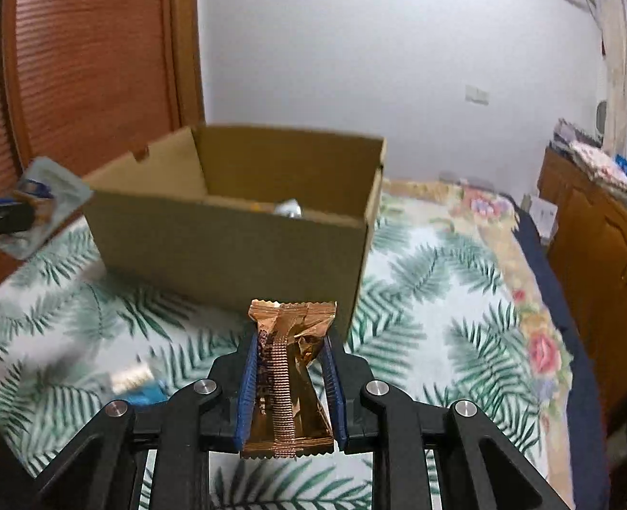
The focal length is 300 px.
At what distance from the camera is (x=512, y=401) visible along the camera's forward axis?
0.196 metres

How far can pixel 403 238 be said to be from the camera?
39.4cm

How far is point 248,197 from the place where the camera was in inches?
18.19

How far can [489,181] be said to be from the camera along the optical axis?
5.891ft

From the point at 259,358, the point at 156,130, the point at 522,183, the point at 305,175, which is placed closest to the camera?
the point at 259,358

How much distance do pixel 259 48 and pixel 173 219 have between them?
6.714ft

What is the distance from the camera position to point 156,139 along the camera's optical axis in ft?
3.290

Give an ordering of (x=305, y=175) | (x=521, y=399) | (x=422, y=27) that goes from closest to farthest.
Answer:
(x=521, y=399)
(x=305, y=175)
(x=422, y=27)

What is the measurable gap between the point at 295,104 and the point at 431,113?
3.067 ft

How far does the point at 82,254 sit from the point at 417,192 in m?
1.142

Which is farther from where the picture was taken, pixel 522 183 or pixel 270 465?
pixel 522 183

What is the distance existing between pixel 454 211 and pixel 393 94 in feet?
3.475

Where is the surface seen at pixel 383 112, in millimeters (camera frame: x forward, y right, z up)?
(1762, 480, 935)

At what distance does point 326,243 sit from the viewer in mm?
192

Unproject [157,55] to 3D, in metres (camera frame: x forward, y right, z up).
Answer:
(0.852, -0.599, 0.796)

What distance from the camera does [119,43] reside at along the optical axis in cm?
65.4

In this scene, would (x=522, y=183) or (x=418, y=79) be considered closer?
(x=418, y=79)

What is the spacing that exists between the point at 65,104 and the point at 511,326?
3.673 ft

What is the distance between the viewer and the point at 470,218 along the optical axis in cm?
103.2

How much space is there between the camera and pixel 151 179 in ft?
1.157

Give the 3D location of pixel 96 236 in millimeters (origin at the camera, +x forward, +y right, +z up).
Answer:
(276, -252, 22)

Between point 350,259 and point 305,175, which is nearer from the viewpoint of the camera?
point 350,259

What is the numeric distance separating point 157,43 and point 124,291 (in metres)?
1.107
